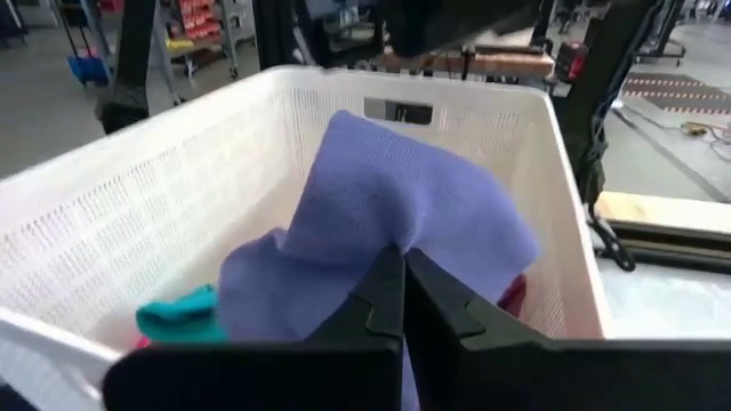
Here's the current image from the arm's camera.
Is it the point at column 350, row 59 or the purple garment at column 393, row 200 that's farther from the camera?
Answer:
The point at column 350, row 59.
